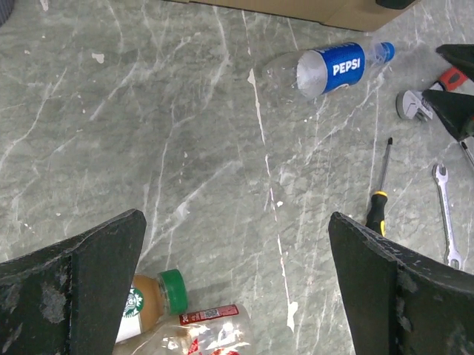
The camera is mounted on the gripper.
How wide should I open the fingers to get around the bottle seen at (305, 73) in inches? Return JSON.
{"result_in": 2.0}

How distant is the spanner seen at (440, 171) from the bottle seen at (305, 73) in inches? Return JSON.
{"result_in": 11.8}

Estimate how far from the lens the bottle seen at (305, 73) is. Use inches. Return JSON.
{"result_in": 16.1}

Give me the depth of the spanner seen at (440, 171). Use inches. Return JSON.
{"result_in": 20.8}

